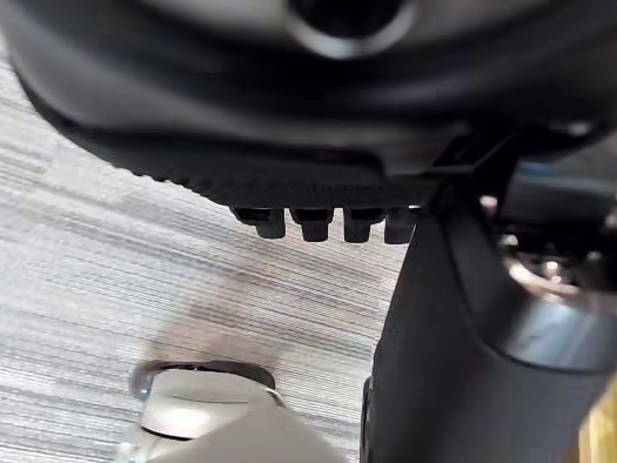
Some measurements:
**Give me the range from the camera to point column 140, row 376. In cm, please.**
~49.5 cm.

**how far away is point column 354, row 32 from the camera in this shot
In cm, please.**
~4.4 cm.

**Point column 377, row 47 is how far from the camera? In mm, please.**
~45 mm.

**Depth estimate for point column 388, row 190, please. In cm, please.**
~7.3 cm.

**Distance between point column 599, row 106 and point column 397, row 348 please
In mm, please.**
~47 mm.

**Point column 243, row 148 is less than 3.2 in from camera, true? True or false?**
True.

